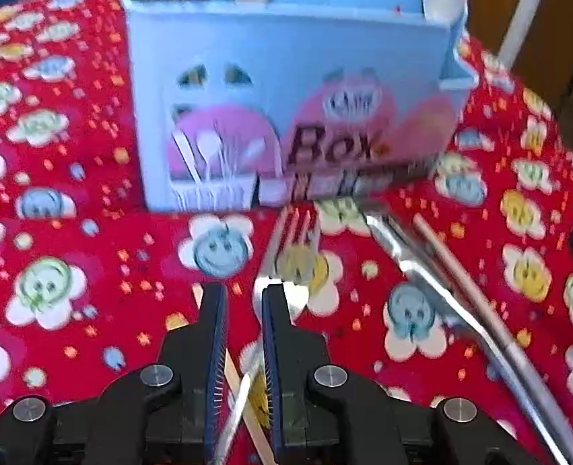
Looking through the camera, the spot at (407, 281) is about 0.201 m away.
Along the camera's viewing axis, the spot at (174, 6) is 0.133 m out.
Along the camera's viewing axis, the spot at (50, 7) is 0.334 m out.
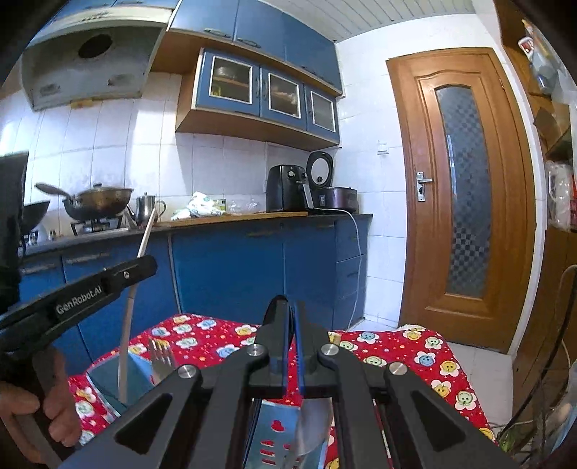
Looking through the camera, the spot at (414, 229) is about 1.192 m away.
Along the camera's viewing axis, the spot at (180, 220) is 0.618 m out.
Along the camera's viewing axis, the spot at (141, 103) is 0.810 m out.
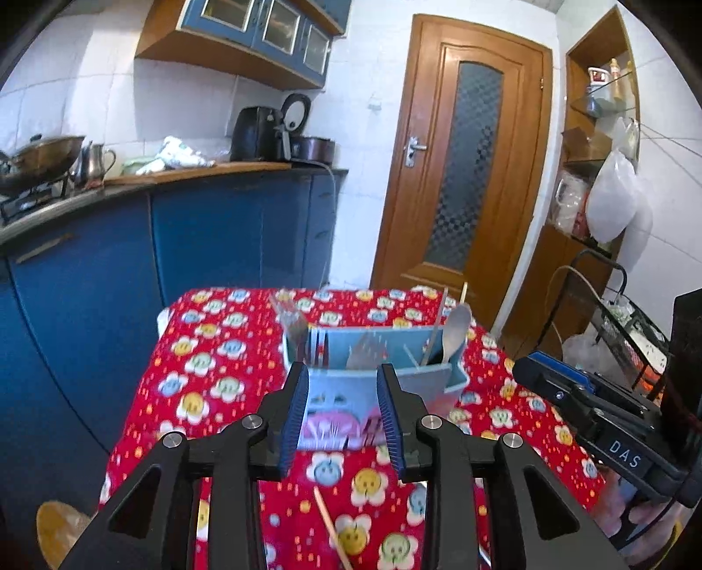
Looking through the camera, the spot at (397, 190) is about 1.438 m away.
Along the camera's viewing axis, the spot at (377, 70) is 1.152 m out.
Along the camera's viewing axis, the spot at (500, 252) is 1.385 m out.
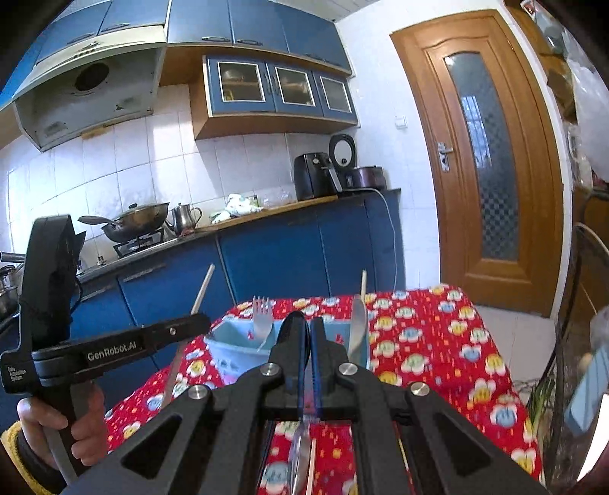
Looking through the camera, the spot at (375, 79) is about 1.208 m away.
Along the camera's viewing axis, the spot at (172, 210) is 1.020 m out.
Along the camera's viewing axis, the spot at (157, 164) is 0.983 m out.
